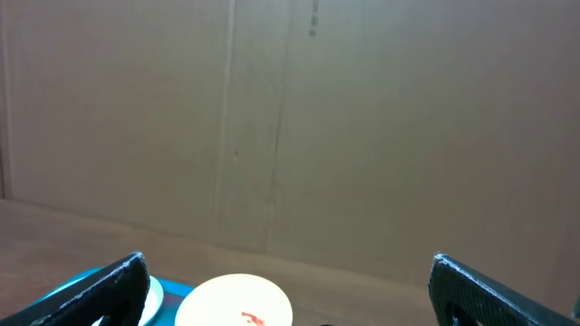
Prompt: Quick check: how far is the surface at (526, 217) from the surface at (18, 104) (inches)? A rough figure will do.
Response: Just about 52 inches.

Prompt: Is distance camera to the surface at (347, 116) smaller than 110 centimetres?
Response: Yes

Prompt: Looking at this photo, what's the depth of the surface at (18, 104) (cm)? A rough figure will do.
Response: 84 centimetres, roughly.

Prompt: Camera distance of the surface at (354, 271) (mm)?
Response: Around 695 millimetres.

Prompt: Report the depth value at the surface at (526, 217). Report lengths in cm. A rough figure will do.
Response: About 60 centimetres.

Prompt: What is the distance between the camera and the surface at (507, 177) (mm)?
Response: Its depth is about 595 millimetres.

